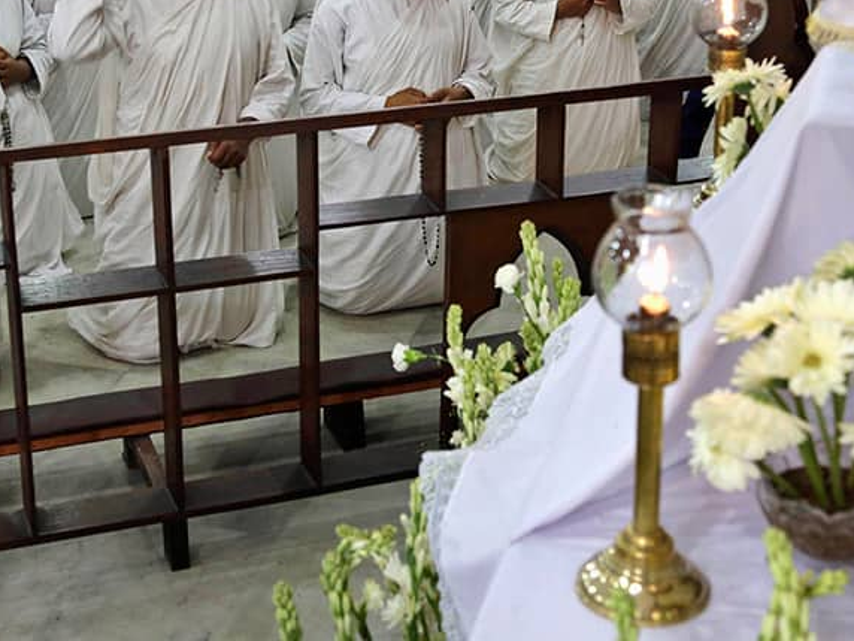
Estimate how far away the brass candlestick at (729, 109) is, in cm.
248.8
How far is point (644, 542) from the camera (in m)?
1.73
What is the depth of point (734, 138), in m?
2.39
